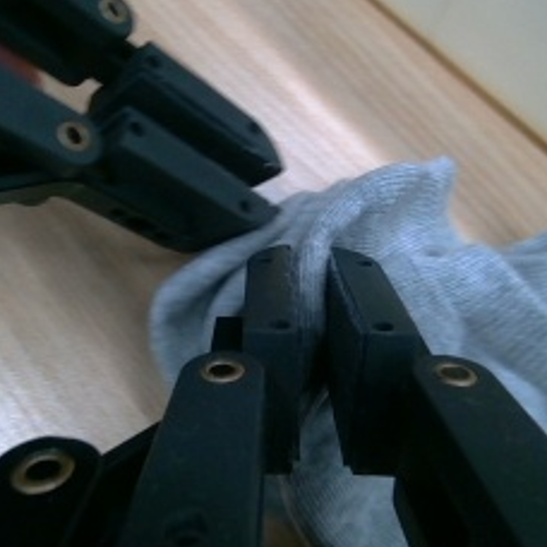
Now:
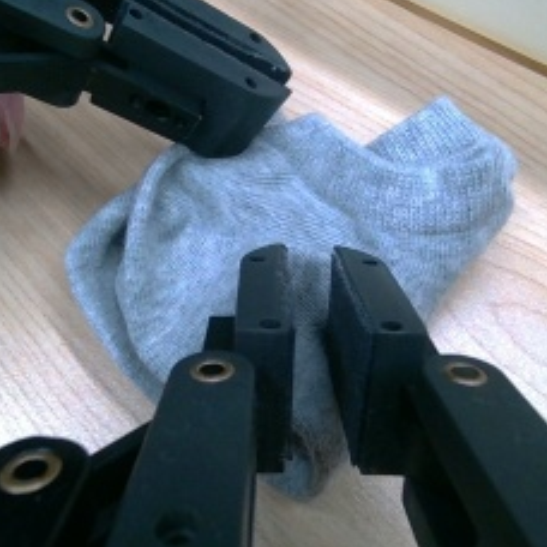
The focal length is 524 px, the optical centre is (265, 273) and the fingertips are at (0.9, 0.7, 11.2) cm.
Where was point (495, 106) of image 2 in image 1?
[505, 191]
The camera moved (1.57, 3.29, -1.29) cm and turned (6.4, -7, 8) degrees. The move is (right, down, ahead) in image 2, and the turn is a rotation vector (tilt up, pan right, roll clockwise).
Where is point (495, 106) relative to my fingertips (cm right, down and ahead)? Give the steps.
Match in image 1: (505, 191)
Lens distortion: small
With the camera's turn undone = (505, 191) rotated by (-6.4, 7, -8) degrees = (572, 208)
Shift in y = 208 − 106 = 102 px
Pixels from centre = 208 − 273 = -65 px
Depth = (focal length × move down − pixels from centre × move ahead) / shift = (524 × 3.29 − (-65) × (-1.29)) / 102 = (1723.96 − 83.85) / 102 = 1640.11 / 102 = 16.1 cm
Right of the camera = (x − centre x) × depth / focal length = (495 − 265) × 16.1 / 524 = 7.1 cm
Down from the camera = (y − centre y) × depth / focal length = (106 − 273) × 16.1 / 524 = -5.1 cm
From the fingertips = (right, down, depth) − fingertips = (7.1, -5.1, 16.1) − (0.9, 0.7, 11.2) = (6.2, -5.8, 4.9) cm
Would the fingertips close on that exact spot? no
